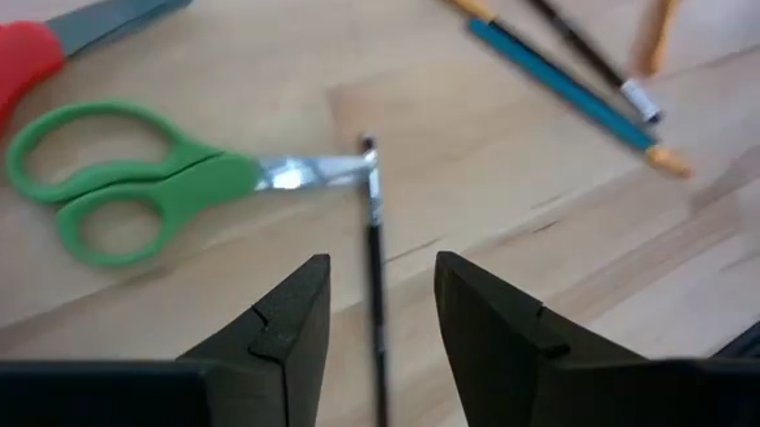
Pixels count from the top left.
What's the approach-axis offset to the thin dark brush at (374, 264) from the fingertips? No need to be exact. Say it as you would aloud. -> seven centimetres
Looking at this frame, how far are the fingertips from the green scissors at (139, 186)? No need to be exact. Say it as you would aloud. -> nine centimetres
